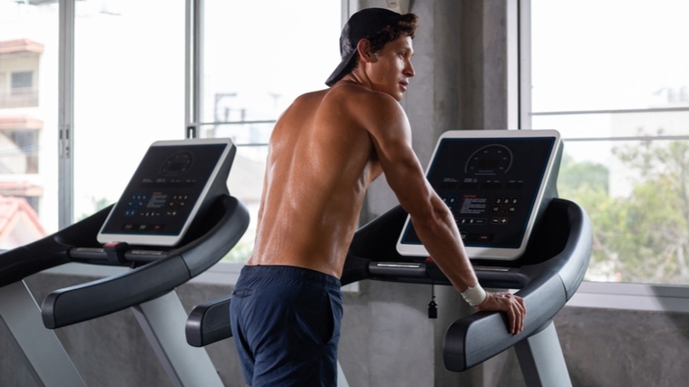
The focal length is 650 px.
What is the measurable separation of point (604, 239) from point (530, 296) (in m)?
1.49

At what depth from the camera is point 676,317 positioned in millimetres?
2678

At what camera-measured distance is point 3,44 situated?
441 centimetres

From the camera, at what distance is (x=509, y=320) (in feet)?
4.99

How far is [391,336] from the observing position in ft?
9.74

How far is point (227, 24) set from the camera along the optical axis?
3.72m

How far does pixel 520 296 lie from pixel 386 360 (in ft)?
4.92

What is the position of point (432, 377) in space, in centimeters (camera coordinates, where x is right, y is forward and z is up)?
(39, 288, -81)

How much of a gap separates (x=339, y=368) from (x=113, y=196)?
2385mm

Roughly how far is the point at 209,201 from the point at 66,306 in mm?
754

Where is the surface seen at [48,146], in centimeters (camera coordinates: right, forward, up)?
(-191, 422, 30)

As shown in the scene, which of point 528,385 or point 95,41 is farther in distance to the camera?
point 95,41

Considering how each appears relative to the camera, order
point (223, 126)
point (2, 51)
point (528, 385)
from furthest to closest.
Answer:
point (2, 51) → point (223, 126) → point (528, 385)

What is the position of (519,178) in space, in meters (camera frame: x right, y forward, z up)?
(0.56, 2.11, 0.05)

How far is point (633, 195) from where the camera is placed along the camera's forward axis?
2.88 m

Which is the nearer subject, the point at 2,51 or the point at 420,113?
the point at 420,113

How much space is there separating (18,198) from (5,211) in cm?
16

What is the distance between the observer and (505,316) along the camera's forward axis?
152 centimetres

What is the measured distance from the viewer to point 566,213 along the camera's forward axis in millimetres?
2125

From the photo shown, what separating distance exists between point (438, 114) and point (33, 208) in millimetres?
2882

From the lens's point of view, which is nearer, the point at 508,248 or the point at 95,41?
the point at 508,248

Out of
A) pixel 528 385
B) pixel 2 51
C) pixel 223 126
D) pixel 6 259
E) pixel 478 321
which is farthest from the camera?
pixel 2 51

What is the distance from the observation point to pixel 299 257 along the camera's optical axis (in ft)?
5.14
